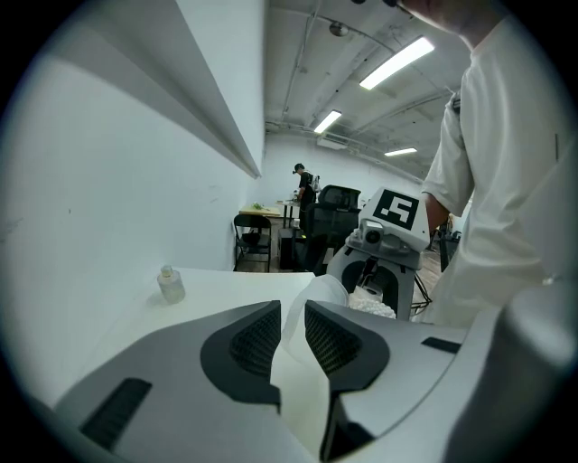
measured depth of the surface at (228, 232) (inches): 55
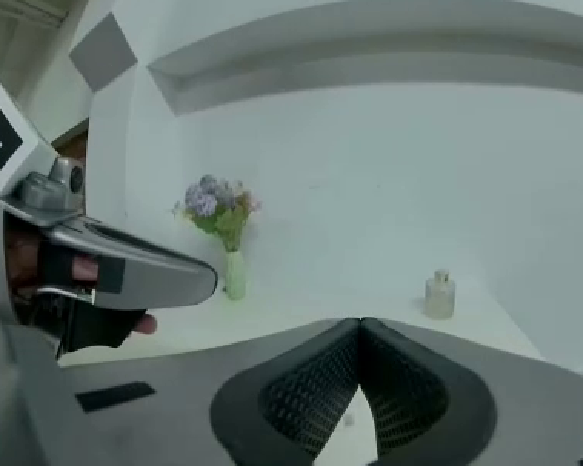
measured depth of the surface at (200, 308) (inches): 24
